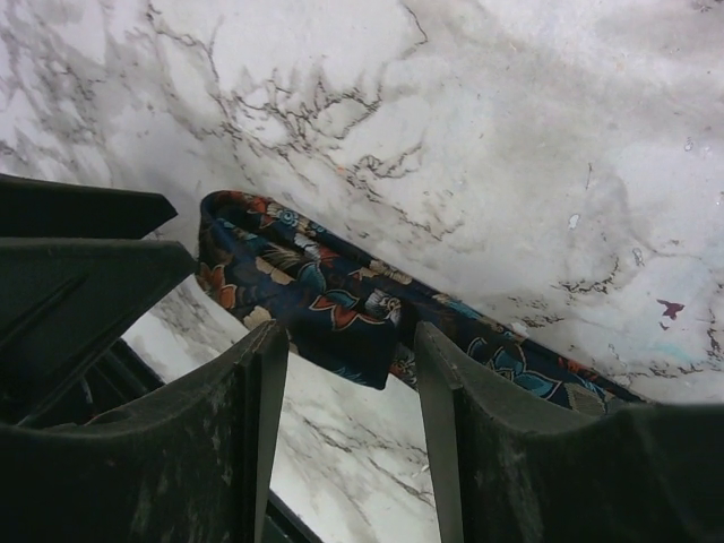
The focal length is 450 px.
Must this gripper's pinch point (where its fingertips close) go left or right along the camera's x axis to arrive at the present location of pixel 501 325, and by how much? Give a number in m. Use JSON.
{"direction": "right", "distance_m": 0.056}

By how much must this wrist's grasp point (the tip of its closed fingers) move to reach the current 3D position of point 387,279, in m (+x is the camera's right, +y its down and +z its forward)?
(0.014, -0.017, 0.026)

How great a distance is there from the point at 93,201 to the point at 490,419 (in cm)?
21.1

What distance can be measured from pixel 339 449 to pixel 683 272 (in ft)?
0.553

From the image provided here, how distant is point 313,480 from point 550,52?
0.226 meters

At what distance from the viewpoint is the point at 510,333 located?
15.9 centimetres

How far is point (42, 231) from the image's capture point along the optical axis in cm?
20.2

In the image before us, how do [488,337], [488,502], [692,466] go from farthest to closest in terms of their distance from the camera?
[488,337], [488,502], [692,466]

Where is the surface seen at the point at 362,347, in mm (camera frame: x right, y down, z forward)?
(-1, 25, 153)

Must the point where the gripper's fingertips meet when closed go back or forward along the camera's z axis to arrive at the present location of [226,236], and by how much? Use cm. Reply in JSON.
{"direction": "forward", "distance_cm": 2.5}

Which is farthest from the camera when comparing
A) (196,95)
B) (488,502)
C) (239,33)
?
(196,95)

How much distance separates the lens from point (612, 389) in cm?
14.4

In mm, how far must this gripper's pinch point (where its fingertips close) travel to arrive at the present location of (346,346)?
7

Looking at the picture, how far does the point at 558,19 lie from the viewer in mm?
130

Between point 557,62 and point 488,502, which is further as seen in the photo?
point 557,62

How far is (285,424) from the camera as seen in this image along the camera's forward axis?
242mm

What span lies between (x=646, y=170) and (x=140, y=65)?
0.243 m

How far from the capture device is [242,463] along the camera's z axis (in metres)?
0.097

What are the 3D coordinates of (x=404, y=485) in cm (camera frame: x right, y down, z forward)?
(1.8, 9.9, 20.7)

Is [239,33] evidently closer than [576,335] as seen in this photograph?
No

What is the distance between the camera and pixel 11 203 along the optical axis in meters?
0.193

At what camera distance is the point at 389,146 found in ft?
0.555

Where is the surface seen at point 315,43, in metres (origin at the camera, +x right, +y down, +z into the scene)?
(-0.020, -0.092, 0.176)

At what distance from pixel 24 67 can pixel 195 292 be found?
0.209m

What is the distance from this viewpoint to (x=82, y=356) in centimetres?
15.2

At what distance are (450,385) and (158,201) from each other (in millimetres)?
191

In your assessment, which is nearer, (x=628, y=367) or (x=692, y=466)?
(x=692, y=466)
